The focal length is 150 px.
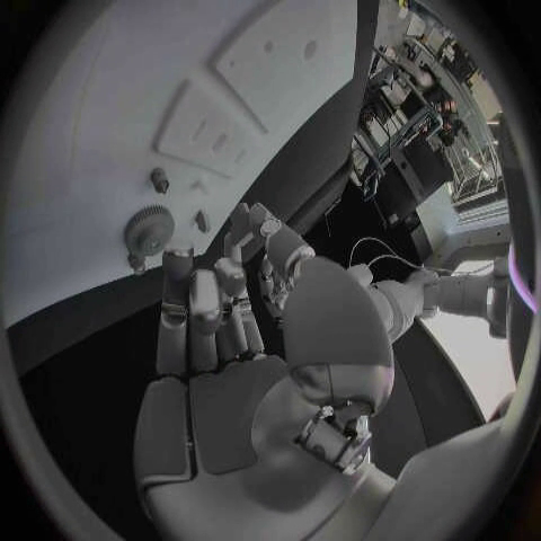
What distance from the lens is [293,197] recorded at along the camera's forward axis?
0.461 m

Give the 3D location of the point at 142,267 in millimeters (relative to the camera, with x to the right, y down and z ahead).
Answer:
(-155, -2, 153)

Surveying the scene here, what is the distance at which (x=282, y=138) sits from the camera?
0.615ft

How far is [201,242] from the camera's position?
0.271 meters

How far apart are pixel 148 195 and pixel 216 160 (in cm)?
7.7

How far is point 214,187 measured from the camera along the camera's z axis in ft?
0.604

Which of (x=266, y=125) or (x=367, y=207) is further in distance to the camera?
(x=367, y=207)

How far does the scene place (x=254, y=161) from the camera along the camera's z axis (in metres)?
0.196

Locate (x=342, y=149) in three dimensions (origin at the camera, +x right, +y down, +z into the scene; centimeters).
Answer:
(23.0, -29.4, 37.3)

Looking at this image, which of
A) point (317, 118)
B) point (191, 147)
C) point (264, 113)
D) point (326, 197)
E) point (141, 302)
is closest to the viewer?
point (191, 147)

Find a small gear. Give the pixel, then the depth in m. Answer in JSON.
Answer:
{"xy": [144, 231], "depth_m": 0.127}

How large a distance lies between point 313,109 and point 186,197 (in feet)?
0.664

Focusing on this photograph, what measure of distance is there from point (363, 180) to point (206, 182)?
127.9 centimetres

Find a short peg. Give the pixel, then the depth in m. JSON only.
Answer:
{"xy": [159, 179], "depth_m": 0.102}

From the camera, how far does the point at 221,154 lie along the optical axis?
0.456 ft

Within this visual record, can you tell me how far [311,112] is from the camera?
17.0 cm

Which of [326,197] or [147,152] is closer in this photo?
[147,152]

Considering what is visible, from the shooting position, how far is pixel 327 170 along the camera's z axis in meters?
0.457

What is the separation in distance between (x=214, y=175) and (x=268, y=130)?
8.0 centimetres
